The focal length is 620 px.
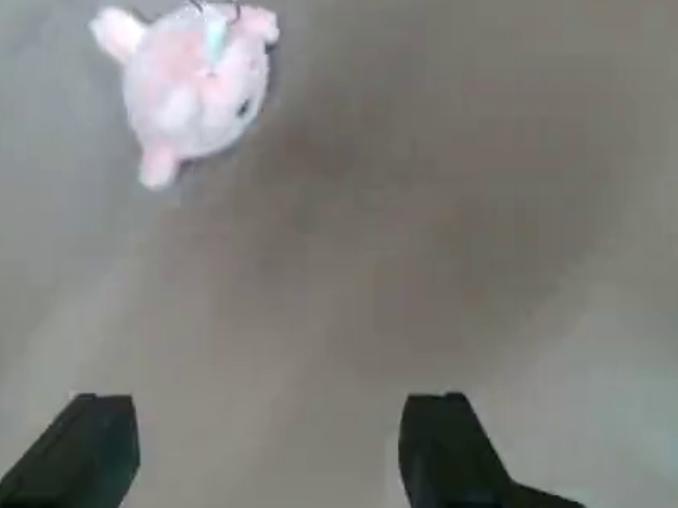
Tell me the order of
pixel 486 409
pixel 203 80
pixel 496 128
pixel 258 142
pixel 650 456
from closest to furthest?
pixel 203 80 < pixel 258 142 < pixel 496 128 < pixel 486 409 < pixel 650 456

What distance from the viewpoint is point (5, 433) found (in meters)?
0.39

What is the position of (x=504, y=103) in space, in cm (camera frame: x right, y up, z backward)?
(10.4, 9.6, -38.9)

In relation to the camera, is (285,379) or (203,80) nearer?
(203,80)

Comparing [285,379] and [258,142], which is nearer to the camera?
[258,142]

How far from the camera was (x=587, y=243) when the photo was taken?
17.13 inches

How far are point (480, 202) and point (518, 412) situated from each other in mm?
168

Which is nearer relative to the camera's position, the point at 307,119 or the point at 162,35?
the point at 162,35

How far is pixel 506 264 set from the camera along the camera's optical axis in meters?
0.43

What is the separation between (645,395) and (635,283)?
97 millimetres

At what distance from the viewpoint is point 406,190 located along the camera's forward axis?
395mm

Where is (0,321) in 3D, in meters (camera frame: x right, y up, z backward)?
(-0.205, -0.041, -0.368)

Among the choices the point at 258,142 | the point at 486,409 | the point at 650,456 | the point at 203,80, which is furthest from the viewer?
the point at 650,456

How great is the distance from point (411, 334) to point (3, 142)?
11.06 inches

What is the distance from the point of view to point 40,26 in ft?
1.05

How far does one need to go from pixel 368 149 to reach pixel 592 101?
0.15m

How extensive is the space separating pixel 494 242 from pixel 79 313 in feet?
0.89

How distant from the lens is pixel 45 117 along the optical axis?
0.34 m

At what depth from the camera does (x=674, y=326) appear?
0.47 meters

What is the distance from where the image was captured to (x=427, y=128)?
0.38m

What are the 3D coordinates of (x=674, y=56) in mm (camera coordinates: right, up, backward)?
(219, 130, -404)

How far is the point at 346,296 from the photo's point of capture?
41.0 cm

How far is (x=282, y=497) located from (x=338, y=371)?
10.5 centimetres
